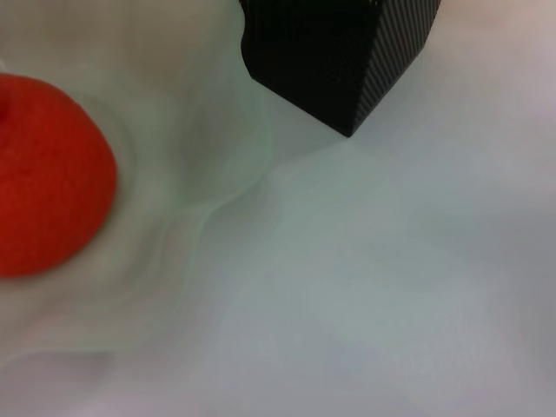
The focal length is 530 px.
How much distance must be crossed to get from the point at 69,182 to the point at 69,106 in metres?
0.036

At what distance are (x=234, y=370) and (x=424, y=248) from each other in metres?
0.100

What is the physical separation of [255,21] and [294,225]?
0.093m

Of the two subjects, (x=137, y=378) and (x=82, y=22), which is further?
(x=82, y=22)

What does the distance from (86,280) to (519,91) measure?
0.230 metres

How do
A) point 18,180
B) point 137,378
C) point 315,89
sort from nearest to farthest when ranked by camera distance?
1. point 18,180
2. point 137,378
3. point 315,89

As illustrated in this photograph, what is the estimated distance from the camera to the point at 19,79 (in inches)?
8.46

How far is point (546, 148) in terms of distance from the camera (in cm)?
26.0

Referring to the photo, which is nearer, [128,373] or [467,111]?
[128,373]

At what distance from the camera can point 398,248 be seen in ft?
0.788

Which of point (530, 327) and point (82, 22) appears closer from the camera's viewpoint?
point (530, 327)

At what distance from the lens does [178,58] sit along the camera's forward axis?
0.818 feet

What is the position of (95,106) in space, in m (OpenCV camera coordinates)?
(-0.089, -0.053, 0.268)

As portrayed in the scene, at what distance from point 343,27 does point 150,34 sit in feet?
0.326

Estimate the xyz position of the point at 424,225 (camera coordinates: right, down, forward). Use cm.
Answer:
(7.0, 0.7, 24.4)

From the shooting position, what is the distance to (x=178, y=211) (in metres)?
0.220

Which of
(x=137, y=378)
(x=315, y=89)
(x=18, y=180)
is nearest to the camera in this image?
(x=18, y=180)

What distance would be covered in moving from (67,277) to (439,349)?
16.1 centimetres

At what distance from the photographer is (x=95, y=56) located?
0.274m

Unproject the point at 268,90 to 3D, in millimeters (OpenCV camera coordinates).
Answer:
(-2, -62, 275)

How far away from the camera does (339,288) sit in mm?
233

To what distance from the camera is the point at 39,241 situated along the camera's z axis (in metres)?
0.205

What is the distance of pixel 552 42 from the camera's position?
0.939 feet
